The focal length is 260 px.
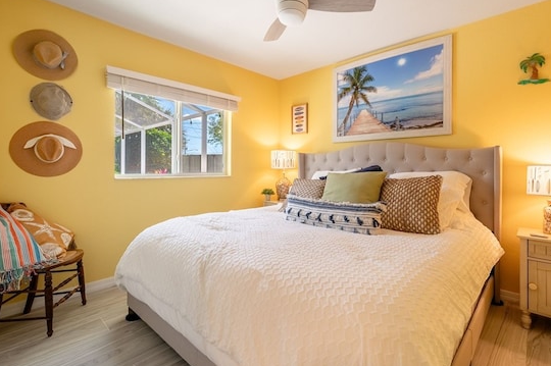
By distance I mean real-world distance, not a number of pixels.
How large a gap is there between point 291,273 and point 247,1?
2121 mm

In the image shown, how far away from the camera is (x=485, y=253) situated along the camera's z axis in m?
1.61

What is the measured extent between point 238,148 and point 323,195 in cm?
172

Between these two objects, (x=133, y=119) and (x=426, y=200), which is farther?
(x=133, y=119)

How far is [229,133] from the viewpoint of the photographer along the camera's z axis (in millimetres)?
3489

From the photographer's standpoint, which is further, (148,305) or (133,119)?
(133,119)

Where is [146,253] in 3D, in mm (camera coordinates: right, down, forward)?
(-791, 430, 1691)

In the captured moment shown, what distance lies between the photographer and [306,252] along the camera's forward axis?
1.29 m

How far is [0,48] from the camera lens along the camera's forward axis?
206cm

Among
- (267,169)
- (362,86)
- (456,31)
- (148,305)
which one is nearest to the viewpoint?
(148,305)

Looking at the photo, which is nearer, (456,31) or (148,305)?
(148,305)

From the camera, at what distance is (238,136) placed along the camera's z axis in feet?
11.7

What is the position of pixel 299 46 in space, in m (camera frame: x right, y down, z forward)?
(0.27, -1.52, 2.86)

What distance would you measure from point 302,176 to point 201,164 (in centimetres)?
130

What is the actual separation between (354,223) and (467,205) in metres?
1.18

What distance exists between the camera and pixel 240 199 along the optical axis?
363cm

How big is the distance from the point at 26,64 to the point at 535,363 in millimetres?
4061

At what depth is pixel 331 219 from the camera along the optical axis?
182 centimetres

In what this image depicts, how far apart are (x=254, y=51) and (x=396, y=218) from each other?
2419mm

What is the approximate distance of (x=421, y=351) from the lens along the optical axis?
78 cm

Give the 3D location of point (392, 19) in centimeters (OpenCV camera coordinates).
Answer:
(106, -148, 227)

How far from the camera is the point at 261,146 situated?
3.85 metres

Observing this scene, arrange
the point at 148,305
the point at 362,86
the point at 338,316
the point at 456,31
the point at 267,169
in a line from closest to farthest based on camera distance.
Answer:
the point at 338,316
the point at 148,305
the point at 456,31
the point at 362,86
the point at 267,169
